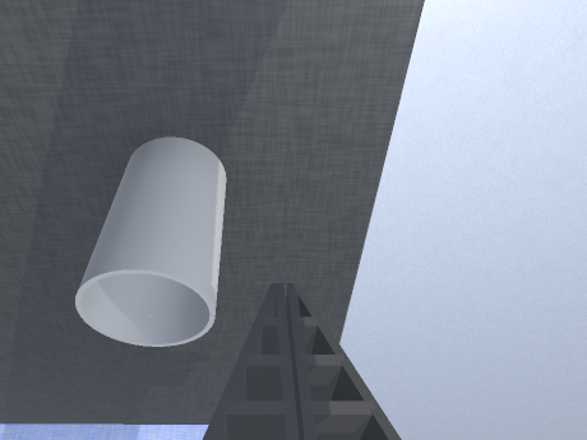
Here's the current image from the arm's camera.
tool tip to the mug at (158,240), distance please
101 millimetres.
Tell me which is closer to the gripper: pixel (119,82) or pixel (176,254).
Pixel (176,254).
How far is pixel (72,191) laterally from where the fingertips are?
Left 150 millimetres.
